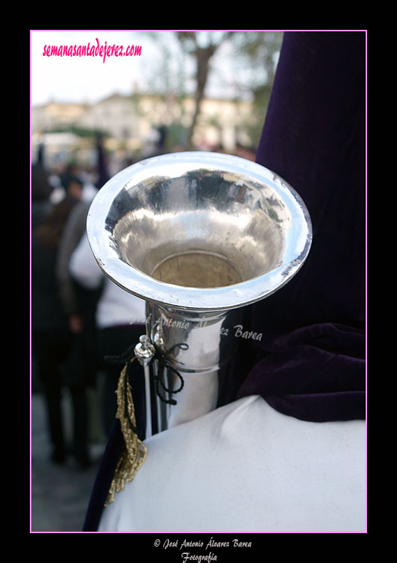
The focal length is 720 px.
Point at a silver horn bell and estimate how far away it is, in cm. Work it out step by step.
Position in the image: (195, 255)
Opposite edges: (148, 434), (224, 154)
Size in the image = √((224 − 148)² + (434 − 154)²) = 290 px
Actual size ≈ 26.4 cm
Distance from the camera = focal length × actual size / size in the image = 720 × 26.4 / 290 = 65.5 cm
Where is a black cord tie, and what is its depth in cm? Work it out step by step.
Position in the image: (160, 373)
Opposite edges: (105, 356), (183, 385)
Size in the image = √((183 − 105)² + (385 − 356)²) = 83 px
Actual size ≈ 7.8 cm
Distance from the camera = focal length × actual size / size in the image = 720 × 7.8 / 83 = 67.7 cm
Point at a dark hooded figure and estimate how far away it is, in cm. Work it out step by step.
Position in the image: (289, 341)
Opposite edges: (233, 531), (360, 31)
Size in the image = √((360 − 233)² + (531 − 31)²) = 516 px
Actual size ≈ 46.9 cm
Distance from the camera = focal length × actual size / size in the image = 720 × 46.9 / 516 = 65.4 cm
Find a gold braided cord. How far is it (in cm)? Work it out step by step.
Position in the image: (130, 440)
Opposite edges: (112, 501), (133, 358)
Size in the image = √((133 − 112)² + (501 − 358)²) = 145 px
Actual size ≈ 13.6 cm
Distance from the camera = focal length × actual size / size in the image = 720 × 13.6 / 145 = 67.5 cm
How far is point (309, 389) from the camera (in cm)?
65.8
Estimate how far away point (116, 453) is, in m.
0.68
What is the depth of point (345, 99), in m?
0.64
